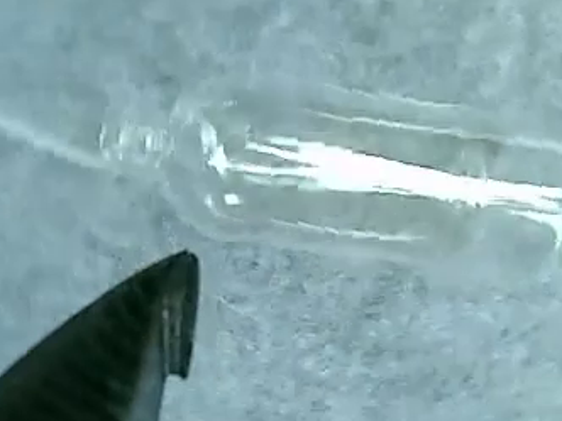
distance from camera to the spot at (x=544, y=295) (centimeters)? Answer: approximately 24.0 centimetres
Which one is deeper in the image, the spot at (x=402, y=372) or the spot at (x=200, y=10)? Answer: the spot at (x=402, y=372)
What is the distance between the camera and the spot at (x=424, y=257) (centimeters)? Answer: approximately 22.8 centimetres
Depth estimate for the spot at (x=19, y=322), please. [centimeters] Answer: approximately 22.4 centimetres
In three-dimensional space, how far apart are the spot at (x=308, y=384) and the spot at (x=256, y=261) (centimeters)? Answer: approximately 5.0 centimetres
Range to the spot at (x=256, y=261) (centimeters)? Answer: approximately 22.3 centimetres
